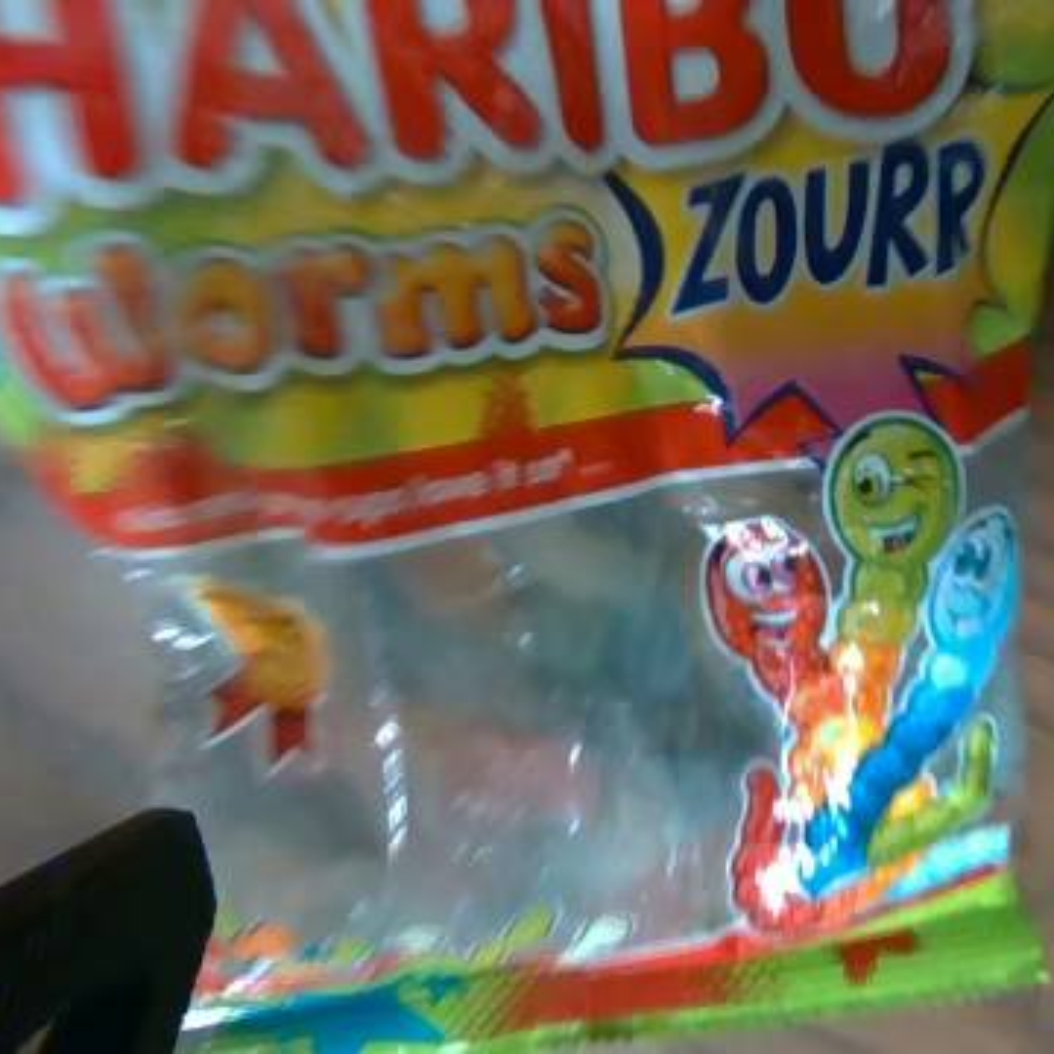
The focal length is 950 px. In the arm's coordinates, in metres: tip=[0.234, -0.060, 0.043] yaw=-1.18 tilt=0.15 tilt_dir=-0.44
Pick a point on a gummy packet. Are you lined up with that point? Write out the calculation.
Gummy packet: at (478, 311)
Going straight down, the gripper lands at: (608, 718)
Gap right in the picture: about -0.015 m
Gap up in the picture: about 0.051 m
Picture right, in the arm's axes = (cos(yaw), sin(yaw)) = (cos(-1.18), sin(-1.18)) = (0.381, -0.925)
Picture up, in the arm's axes = (-sin(yaw), cos(yaw)) = (0.925, 0.381)
Move = gap right * picture right + gap up * picture up = -0.015 * (0.381, -0.925) + 0.051 * (0.925, 0.381) = (0.041, 0.033) m
Target = tip + move = (0.234, -0.060) + (0.041, 0.033) = (0.275, -0.027) m
Length of the move = sqrt(0.041^2 + 0.033^2) = 0.053 m
Lined up (within 0.02 m)? 0.053 >= 0.02, so no
